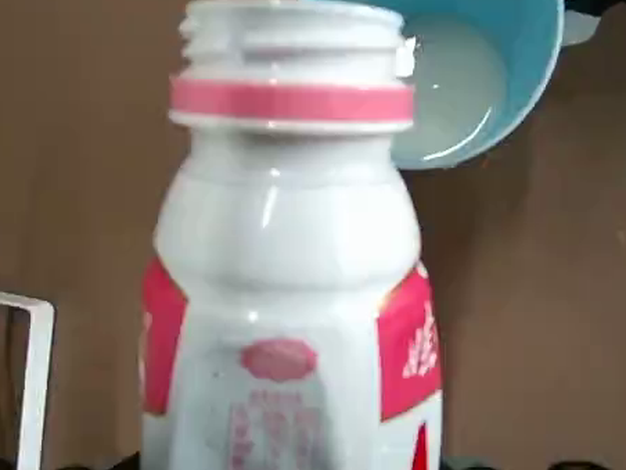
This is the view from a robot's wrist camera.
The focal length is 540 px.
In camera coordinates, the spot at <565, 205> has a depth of 0.219 meters.
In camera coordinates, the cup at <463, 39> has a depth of 0.213 meters.
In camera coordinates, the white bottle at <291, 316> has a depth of 0.076 meters.
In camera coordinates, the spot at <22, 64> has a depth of 0.272 meters.
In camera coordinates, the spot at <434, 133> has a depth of 0.220 meters.
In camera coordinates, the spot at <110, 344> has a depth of 0.267 meters.
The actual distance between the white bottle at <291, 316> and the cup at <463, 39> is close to 0.175 meters.
